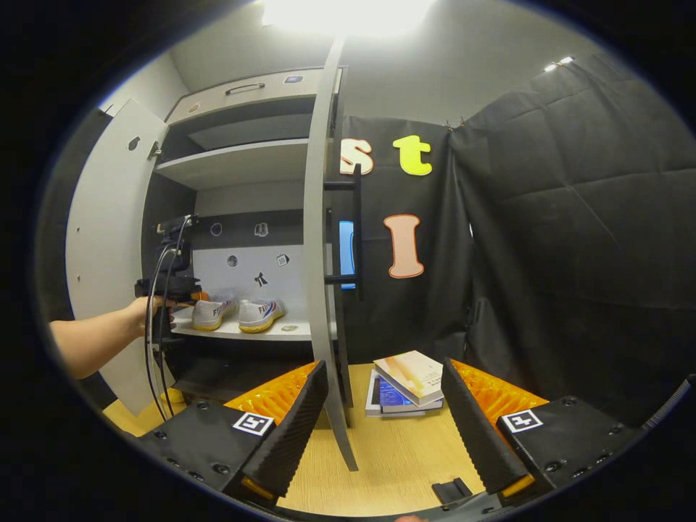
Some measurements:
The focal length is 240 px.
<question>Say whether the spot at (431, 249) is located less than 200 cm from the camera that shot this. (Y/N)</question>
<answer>Y.</answer>
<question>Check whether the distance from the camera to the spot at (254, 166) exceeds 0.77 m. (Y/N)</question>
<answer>N.</answer>
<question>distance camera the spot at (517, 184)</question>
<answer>Around 61.3 cm.</answer>
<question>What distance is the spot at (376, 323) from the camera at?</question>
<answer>98.5 cm.</answer>
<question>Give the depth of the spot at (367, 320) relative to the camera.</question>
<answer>The spot at (367, 320) sits about 98.0 cm away.</answer>
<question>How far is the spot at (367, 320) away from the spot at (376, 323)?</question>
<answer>The distance is about 4.8 cm.</answer>
